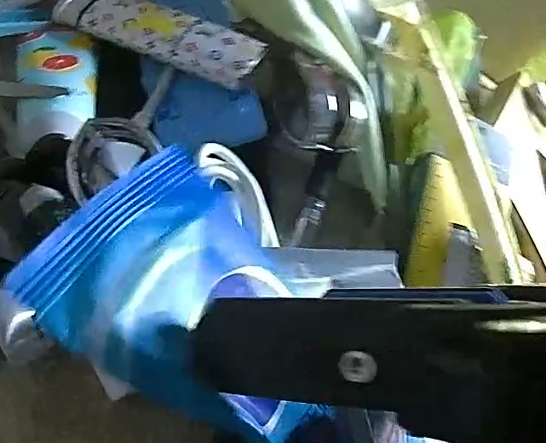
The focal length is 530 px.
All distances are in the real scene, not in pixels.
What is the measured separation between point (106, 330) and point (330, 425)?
53mm

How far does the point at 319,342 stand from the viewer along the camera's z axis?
0.252 feet

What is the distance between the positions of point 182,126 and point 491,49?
0.678 ft

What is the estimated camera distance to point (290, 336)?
8.0 centimetres

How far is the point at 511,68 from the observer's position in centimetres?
28.3

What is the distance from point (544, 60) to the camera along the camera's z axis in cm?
27.4

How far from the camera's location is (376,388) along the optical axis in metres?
0.071

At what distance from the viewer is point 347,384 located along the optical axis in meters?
0.074

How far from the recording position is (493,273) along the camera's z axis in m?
0.151

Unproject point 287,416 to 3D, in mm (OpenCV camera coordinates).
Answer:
(3, 41, 106)

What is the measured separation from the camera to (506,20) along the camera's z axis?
26.0 cm

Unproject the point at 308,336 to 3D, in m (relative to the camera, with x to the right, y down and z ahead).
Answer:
(0.005, 0.018, 0.078)

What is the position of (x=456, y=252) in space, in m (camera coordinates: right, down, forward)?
(0.058, 0.009, 0.158)

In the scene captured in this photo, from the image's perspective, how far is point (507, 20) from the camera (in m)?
0.260
